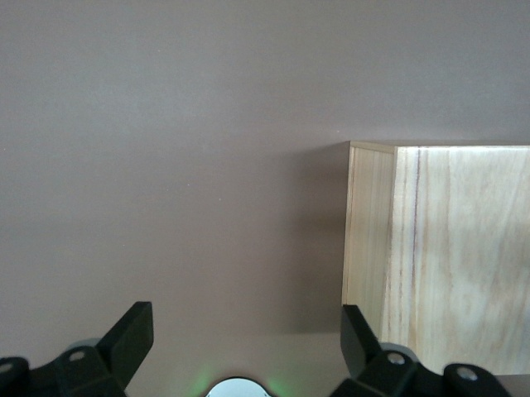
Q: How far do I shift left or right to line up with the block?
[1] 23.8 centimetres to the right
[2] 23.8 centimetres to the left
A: 1
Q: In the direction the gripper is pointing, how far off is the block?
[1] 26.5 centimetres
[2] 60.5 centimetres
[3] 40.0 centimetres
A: 1
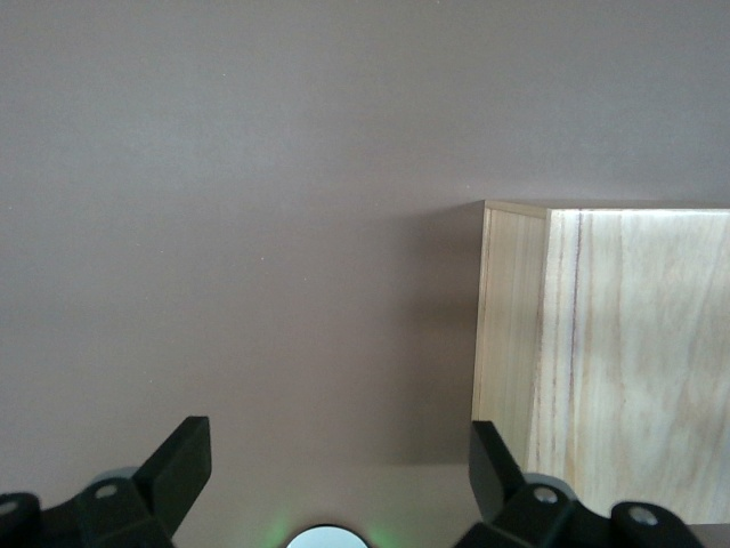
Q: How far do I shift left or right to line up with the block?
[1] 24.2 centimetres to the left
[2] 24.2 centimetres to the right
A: 2
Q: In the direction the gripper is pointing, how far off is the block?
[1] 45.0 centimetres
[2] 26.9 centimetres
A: 2
